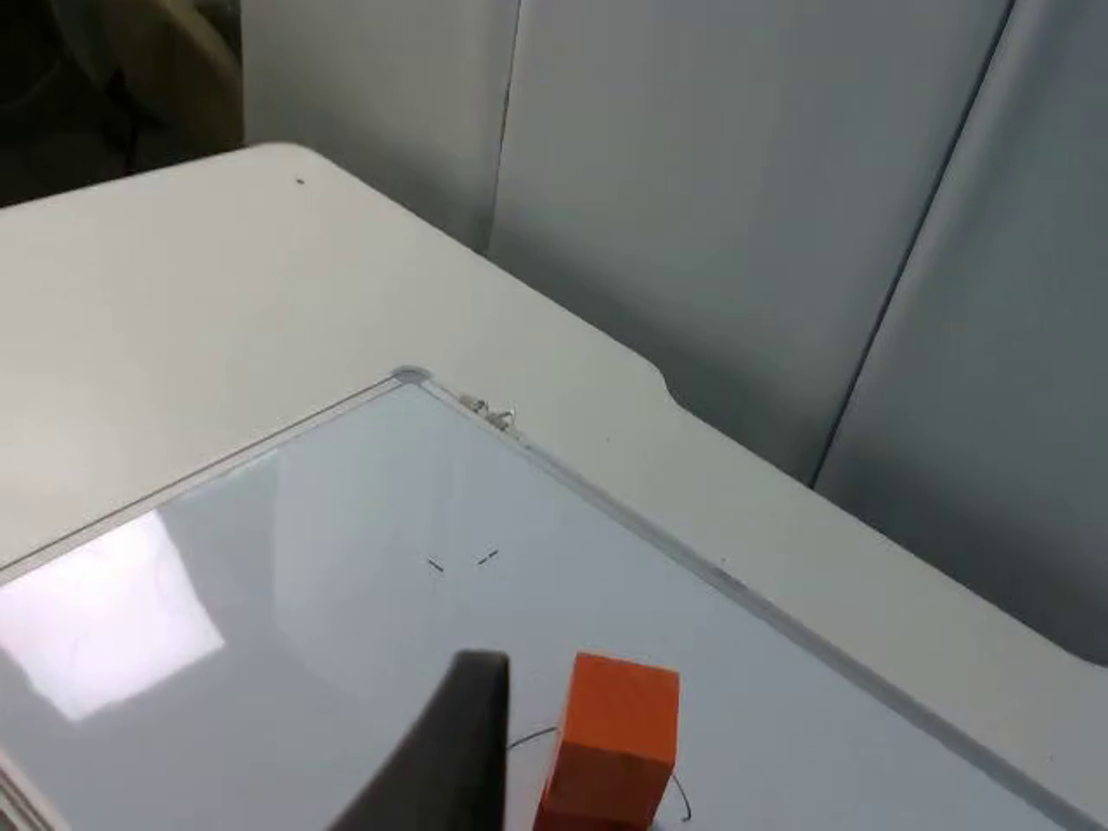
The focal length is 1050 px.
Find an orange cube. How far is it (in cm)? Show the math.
Pixel: (610, 743)
Endpoints: (560, 739), (674, 768)
Apparent span = sqrt((674 - 560)**2 + (768 - 739)**2) = 118 px
Real span ~ 4.9 cm
Depth = focal length * real span / apparent span = 1050 * 4.9 / 118 = 43.6 cm
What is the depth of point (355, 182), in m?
1.035
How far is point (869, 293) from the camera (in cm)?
76.6
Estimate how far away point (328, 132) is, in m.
1.130
